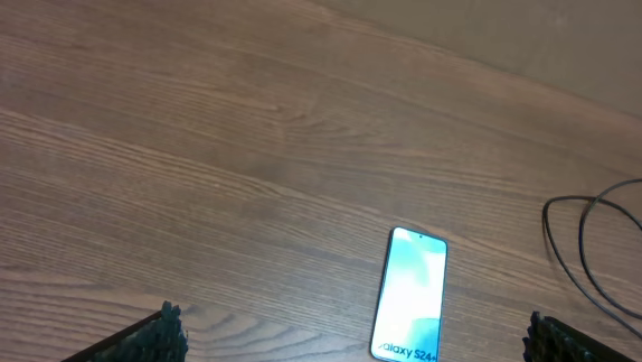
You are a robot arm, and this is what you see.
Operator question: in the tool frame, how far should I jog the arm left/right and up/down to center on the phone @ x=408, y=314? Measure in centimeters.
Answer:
Go 5.7 centimeters right and 22.2 centimeters down.
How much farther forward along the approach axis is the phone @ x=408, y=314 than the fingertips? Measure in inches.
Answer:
Roughly 9.6 inches.
